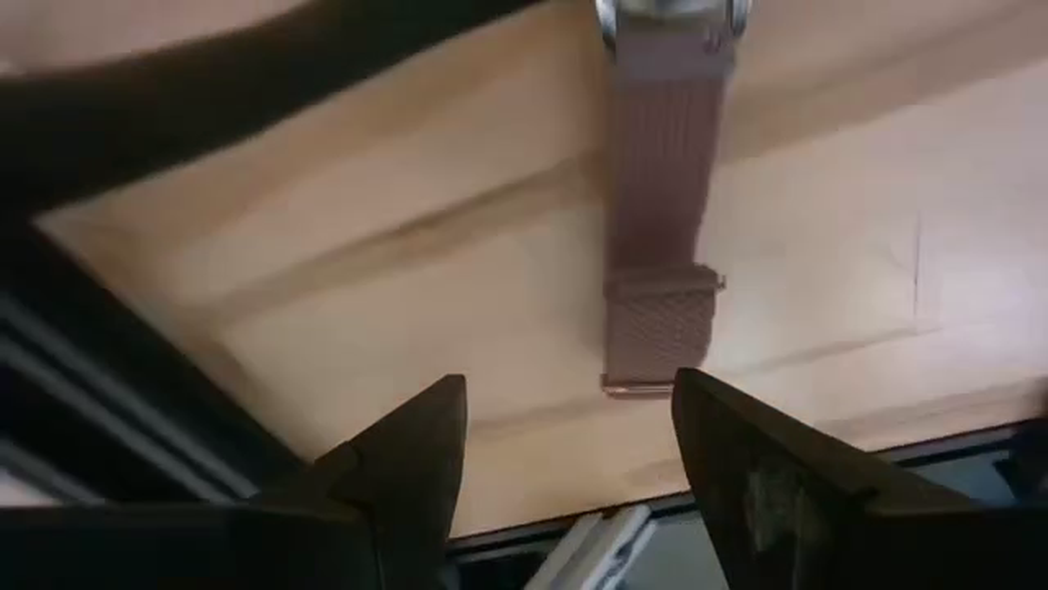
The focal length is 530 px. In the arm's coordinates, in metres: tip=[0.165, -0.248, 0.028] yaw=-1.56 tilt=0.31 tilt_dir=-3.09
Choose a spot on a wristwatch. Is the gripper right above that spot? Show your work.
Wristwatch: pixel (672, 38)
Where the gripper would land: (561, 260)
Error right in the picture ≈ 0.019 m
Error up in the picture ≈ 0.060 m
Picture right, in the arm's axes = (cos(yaw), sin(yaw)) = (cos(-1.56), sin(-1.56)) = (0.011, -1.000)
Picture up, in the arm's axes = (-sin(yaw), cos(yaw)) = (1.000, 0.011)
Move = error right · picture right + error up · picture up = 0.019 · (0.011, -1.000) + 0.060 · (1.000, 0.011) = (0.060, -0.018) m
Goal = tip + move = (0.165, -0.248) + (0.060, -0.018) = (0.225, -0.266) m
Distance to move = √(0.060² + (-0.018)²) = 0.063 m
Lined up (within 0.02 m)? 0.063 ≥ 0.02, so no
